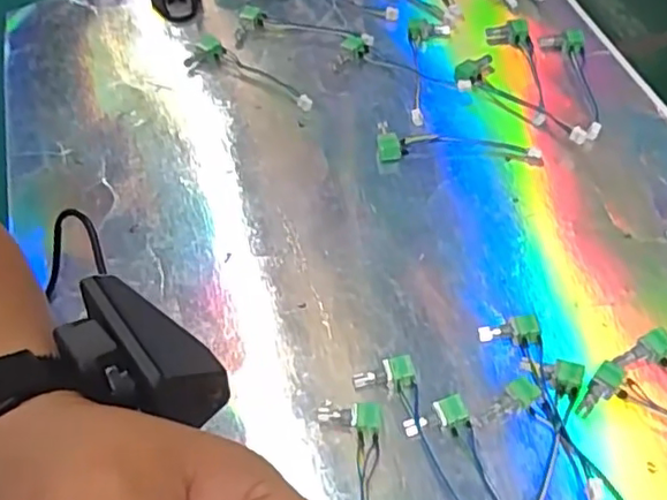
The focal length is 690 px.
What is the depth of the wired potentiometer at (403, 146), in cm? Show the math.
Endpoints: (376, 150), (542, 152)
Physical size ≈ 9.6 cm
Size in pixels = √((542 - 376)² + (152 - 150)²) = 166 px
Distance = focal length · physical size / size in pixels = 690 · 9.6 / 166 = 39.9 cm
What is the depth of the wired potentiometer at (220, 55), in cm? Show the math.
Endpoints: (183, 60), (313, 103)
Physical size ≈ 8.8 cm
Size in pixels = √((313 - 183)² + (103 - 60)²) = 137 px
Distance = focal length · physical size / size in pixels = 690 · 8.8 / 137 = 44.3 cm
